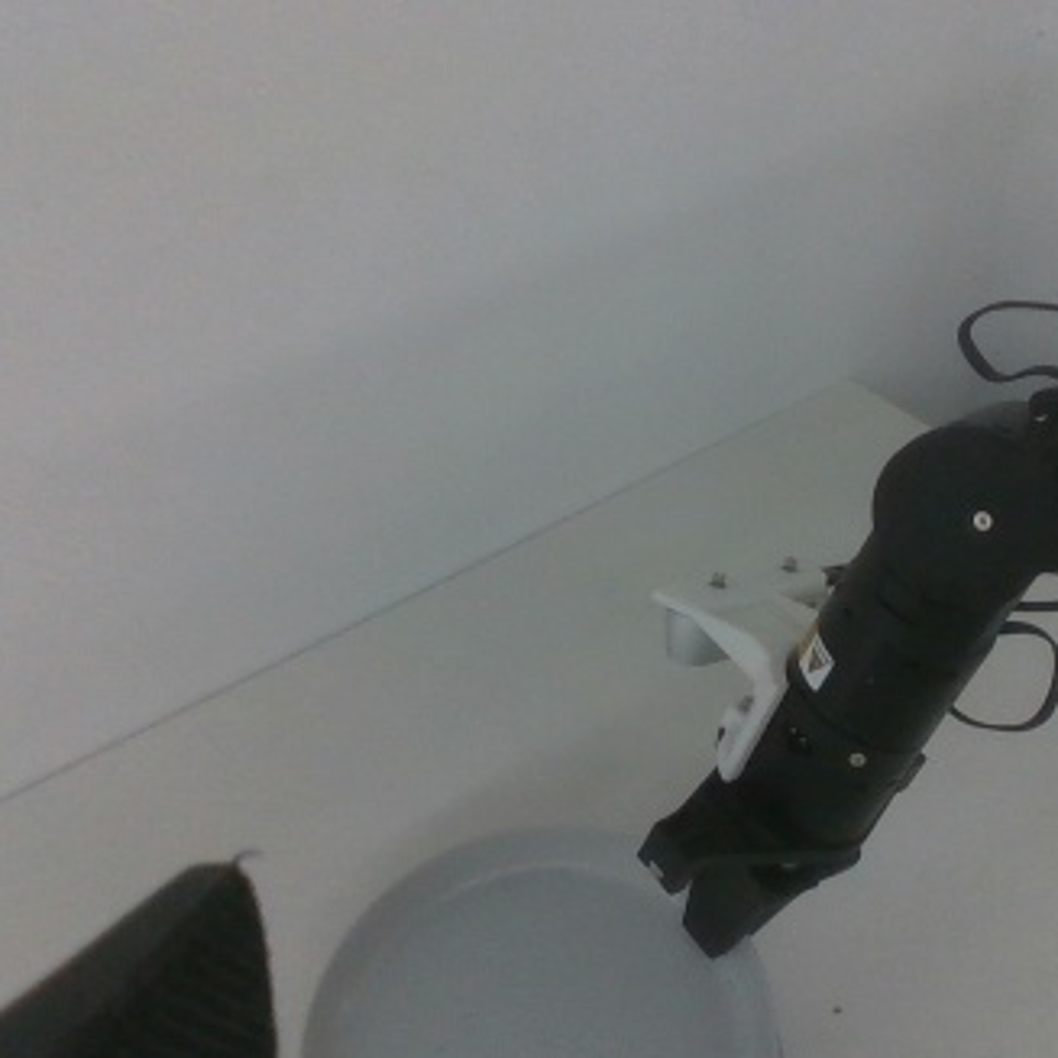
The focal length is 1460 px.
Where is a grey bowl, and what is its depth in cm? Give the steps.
Location: (538, 1036)
Endpoints: (315, 996), (768, 996)
Size in pixels = 768 - 315 = 453 px
Actual size ~ 19.3 cm
Distance = focal length * actual size / size in pixels = 1460 * 19.3 / 453 = 62.2 cm
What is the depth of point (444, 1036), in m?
0.62
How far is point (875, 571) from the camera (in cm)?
48.2
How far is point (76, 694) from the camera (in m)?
0.71
